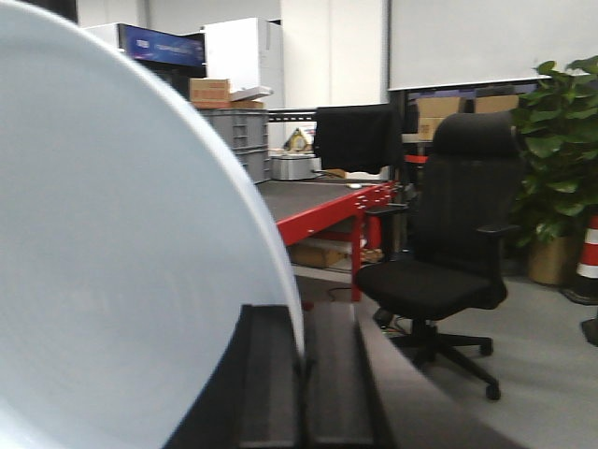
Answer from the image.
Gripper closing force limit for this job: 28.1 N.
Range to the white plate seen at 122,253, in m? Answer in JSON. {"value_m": 0.140}
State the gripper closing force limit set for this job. 28.1 N
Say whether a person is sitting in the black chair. No, the chair is empty.
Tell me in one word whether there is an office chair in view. Yes
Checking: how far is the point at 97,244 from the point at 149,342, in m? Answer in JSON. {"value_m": 0.034}
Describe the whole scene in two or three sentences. A large, pale, smooth round object fills the left side of the view, close to the camera, with dark gripper parts at the bottom. Behind it is a workshop or office space with a red-edged workbench, a black swivel chair and a leafy green plant. Cardboard boxes and grey crates are stacked in the background.
